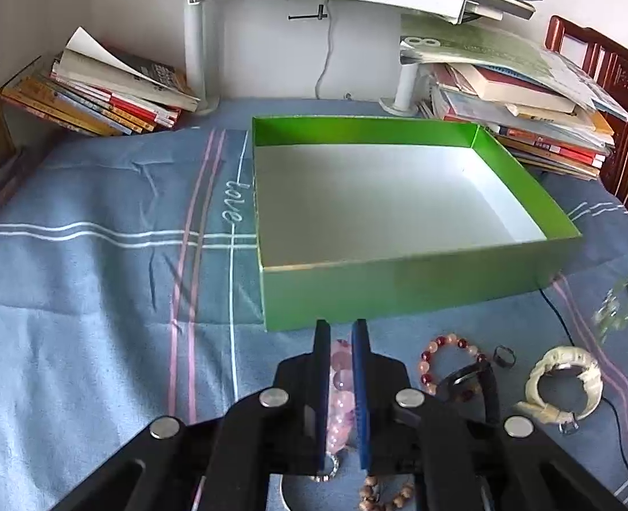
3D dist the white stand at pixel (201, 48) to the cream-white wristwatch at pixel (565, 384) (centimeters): 61
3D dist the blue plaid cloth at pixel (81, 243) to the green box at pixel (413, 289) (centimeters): 30
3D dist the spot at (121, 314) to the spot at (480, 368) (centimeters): 27
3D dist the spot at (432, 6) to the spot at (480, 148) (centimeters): 19
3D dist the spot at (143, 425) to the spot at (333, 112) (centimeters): 52
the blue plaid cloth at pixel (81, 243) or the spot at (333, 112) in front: blue plaid cloth at pixel (81, 243)
